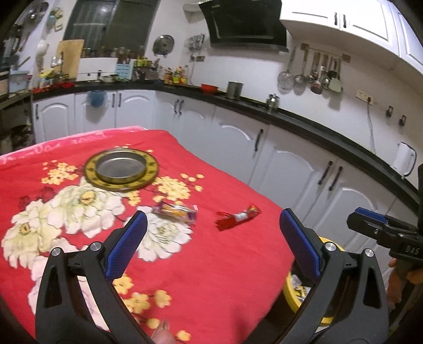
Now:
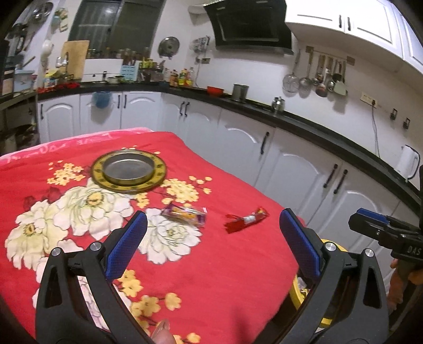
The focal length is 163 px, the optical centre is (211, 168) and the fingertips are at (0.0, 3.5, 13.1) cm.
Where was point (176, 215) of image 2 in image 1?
[167, 212]
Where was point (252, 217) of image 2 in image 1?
[243, 214]
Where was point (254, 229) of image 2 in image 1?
[246, 226]
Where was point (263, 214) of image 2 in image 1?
[255, 211]
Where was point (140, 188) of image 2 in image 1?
[132, 186]
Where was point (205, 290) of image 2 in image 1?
[195, 288]
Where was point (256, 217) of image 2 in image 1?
[248, 214]
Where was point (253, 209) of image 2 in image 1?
[245, 206]
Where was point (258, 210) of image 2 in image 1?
[250, 208]
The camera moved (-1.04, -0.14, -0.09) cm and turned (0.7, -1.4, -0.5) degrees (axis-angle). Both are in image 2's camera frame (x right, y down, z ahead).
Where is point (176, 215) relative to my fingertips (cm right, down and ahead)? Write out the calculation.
Same point in image 1: (167, 212)
Lens distortion: small
With the camera's turn undone = (167, 212) rotated by (-0.7, 1.4, 0.5) degrees = (171, 213)
Shift in x = 171 - 176 = -5 px, too small to triangulate
Depth by eye ≈ 27.1 cm
Right of the camera ≈ -6.0 cm
Down from the camera ≈ 8.2 cm
Offset = (right, down, depth) - fingertips = (-6.0, 8.2, 27.1) - (0.0, 3.5, 13.1) = (-6.0, 4.7, 14.0) cm
Between the fingers? no
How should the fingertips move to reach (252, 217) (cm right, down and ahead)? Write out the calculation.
Same point in image 1: (243, 214)
Lens distortion: small
With the camera's turn undone = (243, 214) rotated by (-0.7, 1.4, 0.5) degrees = (247, 217)
Shift in x = 247 - 252 = -5 px, too small to triangulate
Depth by eye ≈ 30.9 cm
Right of the camera ≈ 8.2 cm
Down from the camera ≈ 9.7 cm
Offset = (right, down, depth) - fingertips = (8.2, 9.7, 30.9) - (0.0, 3.5, 13.1) = (8.2, 6.2, 17.8) cm
Between the fingers? no
